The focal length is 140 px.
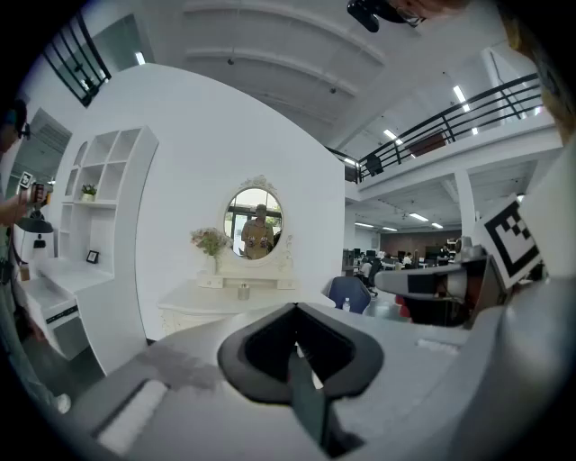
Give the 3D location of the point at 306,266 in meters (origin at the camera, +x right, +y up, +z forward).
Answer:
(0.141, -0.299, 1.145)

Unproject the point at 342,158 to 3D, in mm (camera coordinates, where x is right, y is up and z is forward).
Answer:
(1451, 2064, 3357)

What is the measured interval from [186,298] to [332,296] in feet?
3.485

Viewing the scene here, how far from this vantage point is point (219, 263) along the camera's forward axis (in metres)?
0.921

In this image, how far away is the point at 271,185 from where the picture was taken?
1.043 m

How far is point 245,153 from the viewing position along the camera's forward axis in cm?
100.9

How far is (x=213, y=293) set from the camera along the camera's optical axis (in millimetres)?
737

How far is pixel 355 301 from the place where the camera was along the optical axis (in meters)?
1.075

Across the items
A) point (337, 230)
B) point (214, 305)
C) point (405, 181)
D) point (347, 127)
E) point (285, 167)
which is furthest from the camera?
point (347, 127)

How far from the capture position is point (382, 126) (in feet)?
10.933

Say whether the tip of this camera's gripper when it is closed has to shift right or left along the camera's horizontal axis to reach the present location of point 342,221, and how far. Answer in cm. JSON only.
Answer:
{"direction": "right", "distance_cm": 52.7}

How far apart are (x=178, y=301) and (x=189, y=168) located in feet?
3.144

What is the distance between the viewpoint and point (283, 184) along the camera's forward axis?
109.7cm

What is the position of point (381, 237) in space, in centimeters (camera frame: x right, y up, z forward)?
(429.3, -23.1, 571.4)

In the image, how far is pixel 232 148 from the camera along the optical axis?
3.223 ft

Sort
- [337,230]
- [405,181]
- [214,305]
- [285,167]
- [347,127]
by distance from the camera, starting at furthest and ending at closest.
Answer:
[347,127] → [405,181] → [337,230] → [285,167] → [214,305]

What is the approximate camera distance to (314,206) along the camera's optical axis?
3.930 ft

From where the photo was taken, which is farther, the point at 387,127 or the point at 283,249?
the point at 387,127

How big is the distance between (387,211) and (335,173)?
3676 millimetres

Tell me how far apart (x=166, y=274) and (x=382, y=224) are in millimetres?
6560

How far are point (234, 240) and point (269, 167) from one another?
657mm

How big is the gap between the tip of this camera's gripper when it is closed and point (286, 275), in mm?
999

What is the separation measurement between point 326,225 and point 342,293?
24.82 inches

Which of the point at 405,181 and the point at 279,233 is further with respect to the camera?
the point at 405,181

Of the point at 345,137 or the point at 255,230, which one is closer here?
the point at 255,230

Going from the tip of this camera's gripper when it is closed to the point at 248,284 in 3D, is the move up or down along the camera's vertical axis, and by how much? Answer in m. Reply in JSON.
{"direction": "down", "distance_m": 0.318}

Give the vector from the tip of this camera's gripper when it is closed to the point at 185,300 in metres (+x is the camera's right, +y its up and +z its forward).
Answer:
(-0.566, -0.311, 0.469)
